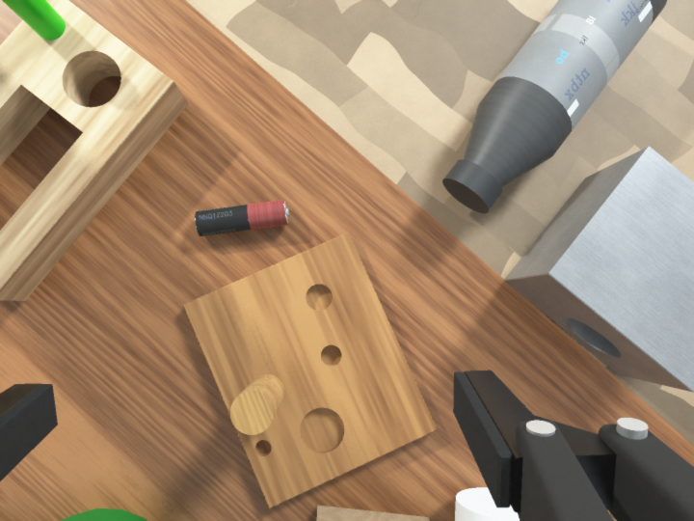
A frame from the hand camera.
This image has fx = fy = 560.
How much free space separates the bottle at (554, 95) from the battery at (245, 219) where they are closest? 9 centimetres
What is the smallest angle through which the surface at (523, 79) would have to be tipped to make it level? 34 deg
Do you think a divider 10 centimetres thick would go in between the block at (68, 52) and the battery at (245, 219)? Nope
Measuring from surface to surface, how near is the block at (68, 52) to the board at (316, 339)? 7 centimetres
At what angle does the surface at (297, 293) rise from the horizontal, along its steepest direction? 0 deg
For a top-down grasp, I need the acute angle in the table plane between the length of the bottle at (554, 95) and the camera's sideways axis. 52 deg
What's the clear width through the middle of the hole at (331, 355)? 1 centimetre
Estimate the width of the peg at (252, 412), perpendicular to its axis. 2 centimetres
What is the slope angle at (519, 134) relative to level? 22 deg
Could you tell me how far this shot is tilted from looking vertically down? 5 deg
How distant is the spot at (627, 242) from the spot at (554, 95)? 8 centimetres
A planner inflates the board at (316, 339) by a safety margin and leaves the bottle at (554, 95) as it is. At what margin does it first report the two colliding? 6 centimetres
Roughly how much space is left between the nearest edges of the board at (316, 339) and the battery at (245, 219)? 2 centimetres
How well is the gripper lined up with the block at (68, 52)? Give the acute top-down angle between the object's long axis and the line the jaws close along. 51 deg
